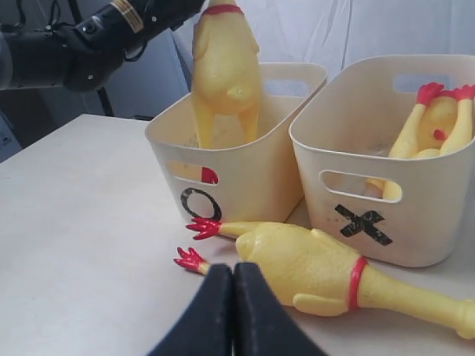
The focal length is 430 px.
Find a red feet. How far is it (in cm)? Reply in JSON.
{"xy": [208, 227], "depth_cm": 51.8}
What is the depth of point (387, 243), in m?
0.432
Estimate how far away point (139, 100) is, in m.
1.314
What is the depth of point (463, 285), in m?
0.416
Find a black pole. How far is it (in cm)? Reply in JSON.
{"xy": [73, 3], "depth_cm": 100.4}
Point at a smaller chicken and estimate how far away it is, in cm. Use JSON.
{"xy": [226, 49], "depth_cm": 47.8}
